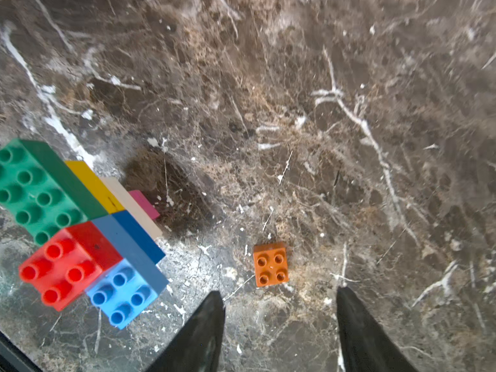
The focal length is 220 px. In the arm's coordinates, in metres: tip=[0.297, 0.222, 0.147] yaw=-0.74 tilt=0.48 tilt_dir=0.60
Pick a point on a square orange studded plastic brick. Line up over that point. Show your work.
Square orange studded plastic brick: pixel (268, 254)
Spot straight below the gripper: (265, 231)
Offset right in the picture ≈ 0.001 m
Offset up in the picture ≈ -0.016 m
Picture right, in the arm's axes = (cos(yaw), sin(yaw)) = (cos(-0.74), sin(-0.74)) = (0.738, -0.674)
Picture up, in the arm's axes = (-sin(yaw), cos(yaw)) = (0.674, 0.738)
Move = offset right · picture right + offset up · picture up = 0.001 · (0.738, -0.674) + (-0.016) · (0.674, 0.738) = (-0.010, -0.012) m
Target = tip + move = (0.297, 0.222) + (-0.010, -0.012) = (0.287, 0.210) m
Length of the move = √((-0.010)² + (-0.012)²) = 0.016 m
Lined up to begin with (within 0.02 m)? 0.016 < 0.02, so yes
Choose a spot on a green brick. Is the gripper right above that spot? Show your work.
Green brick: pixel (32, 183)
Spot straight below the gripper: (265, 231)
Offset right in the picture ≈ -0.145 m
Offset up in the picture ≈ 0.048 m
Picture right, in the arm's axes = (cos(yaw), sin(yaw)) = (cos(-0.74), sin(-0.74)) = (0.738, -0.674)
Picture up, in the arm's axes = (-sin(yaw), cos(yaw)) = (0.674, 0.738)
Move = offset right · picture right + offset up · picture up = -0.145 · (0.738, -0.674) + 0.048 · (0.674, 0.738) = (-0.075, 0.133) m
Target = tip + move = (0.297, 0.222) + (-0.075, 0.133) = (0.222, 0.355) m
Length of the move = √((-0.075)² + 0.133²) = 0.153 m
Lined up (within 0.02 m)? 0.153 ≥ 0.02, so no
